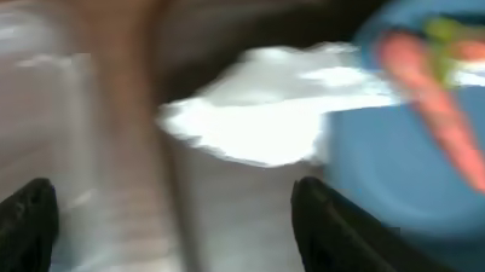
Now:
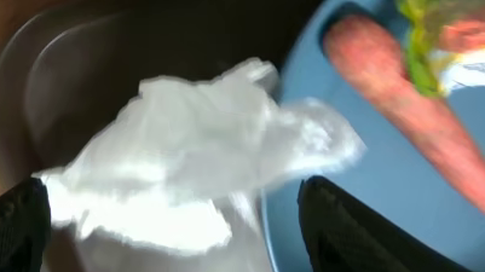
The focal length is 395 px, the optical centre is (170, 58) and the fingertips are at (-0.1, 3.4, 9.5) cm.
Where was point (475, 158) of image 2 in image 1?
[468, 141]
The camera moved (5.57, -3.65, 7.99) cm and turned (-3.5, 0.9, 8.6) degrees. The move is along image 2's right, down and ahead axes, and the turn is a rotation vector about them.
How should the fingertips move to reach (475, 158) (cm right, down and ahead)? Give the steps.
In image 1: (468, 141)
Lens distortion: small
Without the rotation = (468, 141) rotated by (3.5, -0.9, -8.6) degrees = (463, 71)
Disparity in y = 71 - 158 = -87 px
Pixels from centre = 71 - 58 = 13 px
Depth = (focal length * move down - pixels from centre * move ahead) / disparity = (395 * (-3.65) - 13 * 7.99) / (-87) = (-1441.75 - 103.87) / (-87) = -1545.62 / (-87) = 17.8 cm
Right of the camera: about 14.0 cm
Down from the camera: about 4.6 cm
Offset = (right, down, depth) - fingertips = (14.0, 4.6, 17.8) - (-0.1, 3.4, 9.5) = (14.1, 1.2, 8.3) cm
Would the fingertips close on that exact spot? no
